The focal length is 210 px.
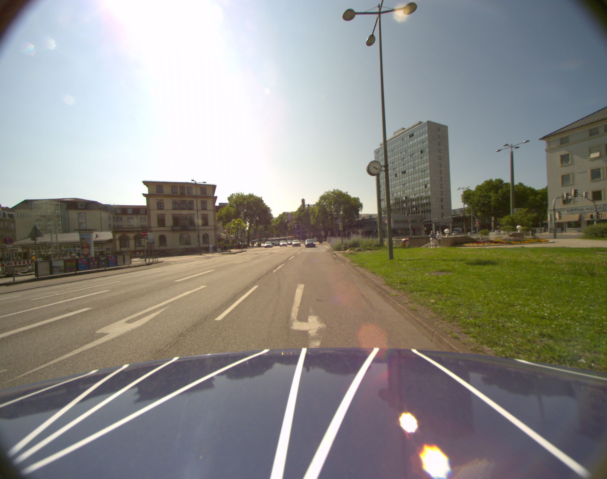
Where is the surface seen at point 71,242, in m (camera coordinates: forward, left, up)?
(44.65, 48.79, -0.13)

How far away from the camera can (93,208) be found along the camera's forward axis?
62737 millimetres

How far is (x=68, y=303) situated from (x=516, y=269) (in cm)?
1350

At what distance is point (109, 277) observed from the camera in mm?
12865

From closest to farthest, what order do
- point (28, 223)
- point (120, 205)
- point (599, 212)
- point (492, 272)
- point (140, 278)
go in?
point (492, 272) → point (140, 278) → point (599, 212) → point (28, 223) → point (120, 205)

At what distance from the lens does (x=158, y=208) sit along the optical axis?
46463 millimetres

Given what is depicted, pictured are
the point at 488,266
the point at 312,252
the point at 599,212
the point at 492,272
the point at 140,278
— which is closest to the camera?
the point at 492,272

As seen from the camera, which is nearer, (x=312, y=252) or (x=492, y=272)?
(x=492, y=272)

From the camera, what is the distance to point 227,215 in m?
70.2

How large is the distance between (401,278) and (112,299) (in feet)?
30.4

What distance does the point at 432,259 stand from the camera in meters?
9.41

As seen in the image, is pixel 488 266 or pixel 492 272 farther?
pixel 488 266

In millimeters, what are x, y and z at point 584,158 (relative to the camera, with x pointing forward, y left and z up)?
(37007, -48545, 14502)

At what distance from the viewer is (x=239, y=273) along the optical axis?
34.9 ft

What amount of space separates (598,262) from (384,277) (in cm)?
615

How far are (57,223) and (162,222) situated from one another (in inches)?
1375

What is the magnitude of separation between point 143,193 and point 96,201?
35172 millimetres

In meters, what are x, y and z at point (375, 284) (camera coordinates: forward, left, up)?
(6.74, -2.24, -1.35)

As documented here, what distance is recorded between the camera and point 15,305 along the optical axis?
263 inches

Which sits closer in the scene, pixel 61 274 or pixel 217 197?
pixel 61 274

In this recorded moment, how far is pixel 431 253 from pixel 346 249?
988 centimetres

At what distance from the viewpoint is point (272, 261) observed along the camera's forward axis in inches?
635

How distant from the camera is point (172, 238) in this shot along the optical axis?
47.5m
